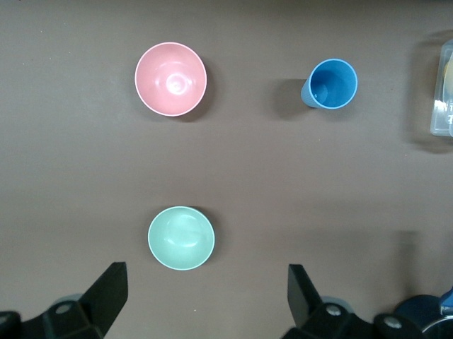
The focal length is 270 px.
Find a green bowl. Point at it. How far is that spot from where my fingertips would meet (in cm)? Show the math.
Where the fingertips would meet: at (210, 270), depth: about 16.4 cm
Green bowl: at (181, 239), depth: about 59.6 cm
Forward = object depth - fingertip depth = 59.6 - 16.4 = 43.2 cm
Right of the fingertips: about -9.1 cm
Down from the fingertips: about 9.1 cm
Straight-line distance = sqrt(forward^2 + right^2 + down^2) = sqrt(43.2^2 + (-9.1)^2 + 9.1^2) = 45.1 cm
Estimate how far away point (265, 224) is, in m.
0.600
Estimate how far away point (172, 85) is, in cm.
56.0
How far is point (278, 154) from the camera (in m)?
0.581
